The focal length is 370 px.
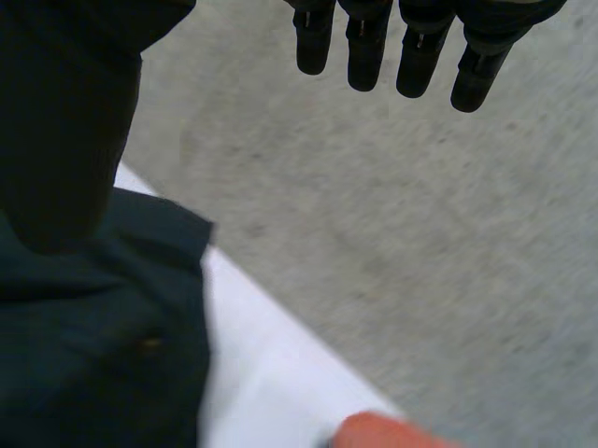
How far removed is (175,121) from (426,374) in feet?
1.96

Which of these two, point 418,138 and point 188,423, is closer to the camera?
point 188,423

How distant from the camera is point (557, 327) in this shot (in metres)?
0.55

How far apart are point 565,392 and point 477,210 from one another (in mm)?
314

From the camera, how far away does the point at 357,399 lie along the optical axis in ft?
1.81

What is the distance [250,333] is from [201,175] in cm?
28.4

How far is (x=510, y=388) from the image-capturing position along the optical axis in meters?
0.58

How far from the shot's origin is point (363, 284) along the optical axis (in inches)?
23.67

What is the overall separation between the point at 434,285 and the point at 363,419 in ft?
0.96

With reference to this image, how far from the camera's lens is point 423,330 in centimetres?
59.3

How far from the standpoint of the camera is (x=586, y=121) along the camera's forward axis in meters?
0.51

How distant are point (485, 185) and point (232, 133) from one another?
40.2cm

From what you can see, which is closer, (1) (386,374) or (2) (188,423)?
(2) (188,423)

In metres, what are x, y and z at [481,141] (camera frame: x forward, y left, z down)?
(0.535, -0.272, -0.117)

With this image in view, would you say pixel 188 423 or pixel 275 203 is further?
pixel 275 203

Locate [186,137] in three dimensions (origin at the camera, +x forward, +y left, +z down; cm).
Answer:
(62.4, 18.6, -14.2)

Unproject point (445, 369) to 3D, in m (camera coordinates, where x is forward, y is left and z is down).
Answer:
(0.595, -0.243, 0.242)

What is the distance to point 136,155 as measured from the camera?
64.8 centimetres

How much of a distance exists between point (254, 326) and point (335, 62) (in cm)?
40.9

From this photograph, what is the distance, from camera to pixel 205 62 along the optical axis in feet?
1.97

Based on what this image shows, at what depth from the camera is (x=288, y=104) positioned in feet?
1.91
